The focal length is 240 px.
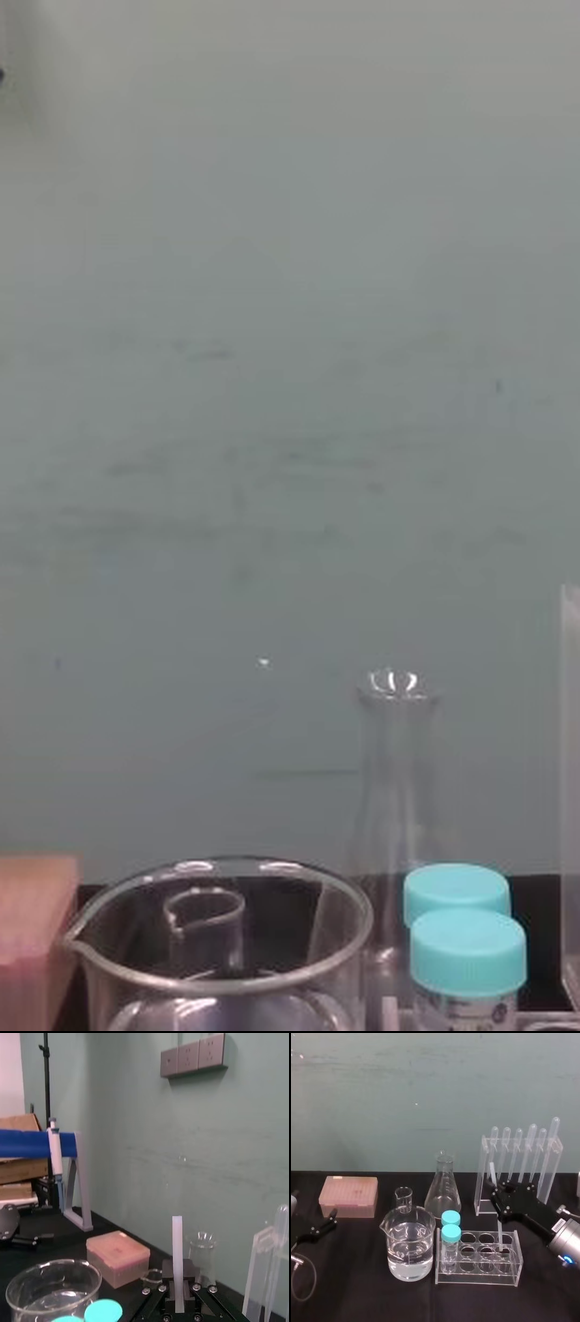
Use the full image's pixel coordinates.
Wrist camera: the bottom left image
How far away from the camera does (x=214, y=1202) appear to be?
0.77m

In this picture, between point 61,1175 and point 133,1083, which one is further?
point 133,1083

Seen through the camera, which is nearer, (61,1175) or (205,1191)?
(61,1175)

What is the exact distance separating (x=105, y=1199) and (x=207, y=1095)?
831 millimetres

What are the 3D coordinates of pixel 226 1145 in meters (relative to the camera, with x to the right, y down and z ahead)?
(0.255, -0.098, 0.720)

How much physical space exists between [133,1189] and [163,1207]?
0.21 meters

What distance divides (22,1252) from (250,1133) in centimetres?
66.4

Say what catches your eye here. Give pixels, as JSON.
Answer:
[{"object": "rod", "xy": [177, 1256]}]

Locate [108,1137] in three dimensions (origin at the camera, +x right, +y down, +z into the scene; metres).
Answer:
(-0.189, -0.210, 1.266)

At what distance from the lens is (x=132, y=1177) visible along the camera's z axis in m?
1.13

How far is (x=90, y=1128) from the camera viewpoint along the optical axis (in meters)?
1.42

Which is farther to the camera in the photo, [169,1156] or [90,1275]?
[169,1156]

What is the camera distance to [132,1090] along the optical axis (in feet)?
3.49

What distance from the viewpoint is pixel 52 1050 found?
1750 mm

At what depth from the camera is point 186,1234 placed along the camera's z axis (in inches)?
35.06

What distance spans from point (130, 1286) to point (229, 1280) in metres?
0.46

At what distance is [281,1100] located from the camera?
58.3cm

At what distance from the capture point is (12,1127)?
1.69 m
